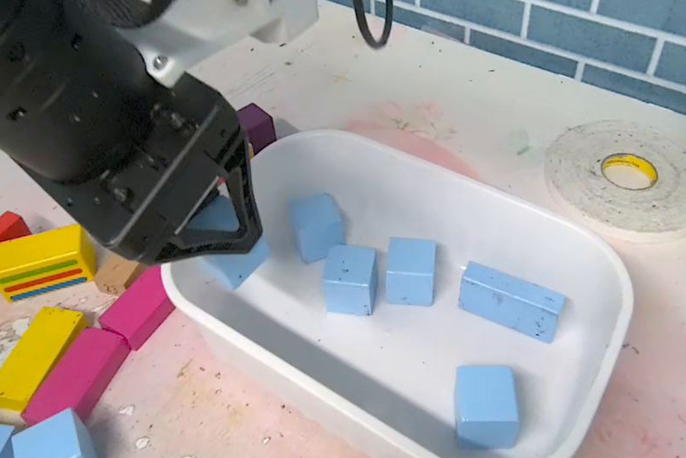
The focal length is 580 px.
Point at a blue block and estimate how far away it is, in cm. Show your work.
Pixel: (495, 296)
Edges: (461, 284), (557, 319)
Apparent size = sqrt((557 - 461)^2 + (319 - 284)^2) = 102 px
Real size: about 6.0 cm
Distance = focal length * real size / apparent size = 580 * 6.0 / 102 = 34.1 cm
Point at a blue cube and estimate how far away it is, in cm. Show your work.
Pixel: (484, 393)
Edges: (455, 407), (518, 407)
Apparent size = 518 - 455 = 63 px
Real size: about 3.2 cm
Distance = focal length * real size / apparent size = 580 * 3.2 / 63 = 29.5 cm
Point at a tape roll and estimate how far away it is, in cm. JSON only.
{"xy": [605, 152], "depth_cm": 48.3}
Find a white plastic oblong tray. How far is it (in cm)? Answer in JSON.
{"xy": [368, 372], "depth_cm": 35.7}
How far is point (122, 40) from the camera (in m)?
0.196
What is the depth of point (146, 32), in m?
0.194
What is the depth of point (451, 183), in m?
0.377
